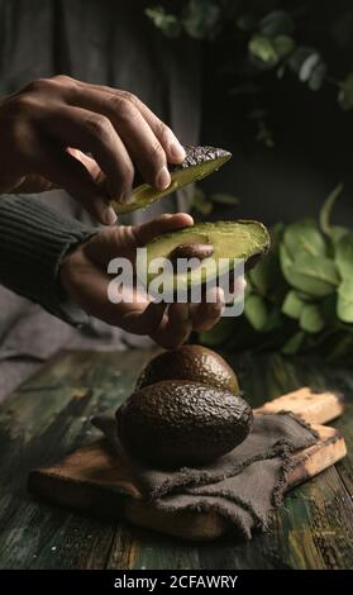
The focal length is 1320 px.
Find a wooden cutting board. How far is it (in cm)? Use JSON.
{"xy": [123, 491], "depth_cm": 101.6}
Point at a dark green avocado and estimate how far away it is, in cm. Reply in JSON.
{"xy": [182, 423], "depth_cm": 101.5}
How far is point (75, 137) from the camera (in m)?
0.97
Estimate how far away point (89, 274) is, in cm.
128.8
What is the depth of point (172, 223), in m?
1.13
